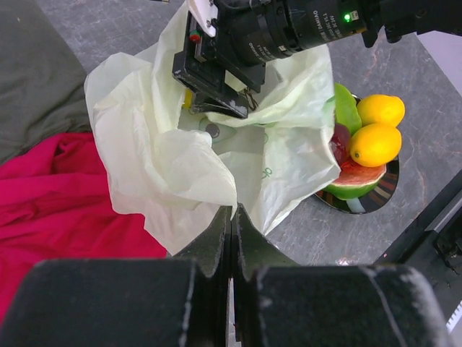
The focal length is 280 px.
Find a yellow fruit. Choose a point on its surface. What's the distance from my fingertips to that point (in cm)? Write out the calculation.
Where the fingertips would meet: at (231, 210), depth ≈ 14.9 cm
Yellow fruit: at (376, 144), depth ≈ 40.7 cm
Forward = object depth - fingertip depth = 40.7 - 14.9 = 25.8 cm
Right of the fingertips ≈ 20.6 cm
Down from the fingertips ≈ -6.3 cm
Total distance = sqrt(forward^2 + right^2 + down^2) = sqrt(25.8^2 + 20.6^2 + (-6.3)^2) = 33.6 cm
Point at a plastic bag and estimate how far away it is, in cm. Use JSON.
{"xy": [177, 164], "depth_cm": 17.5}
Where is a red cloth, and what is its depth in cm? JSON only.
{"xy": [56, 213], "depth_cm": 29.7}
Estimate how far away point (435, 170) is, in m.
0.56
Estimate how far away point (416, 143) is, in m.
0.57
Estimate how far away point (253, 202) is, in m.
0.28
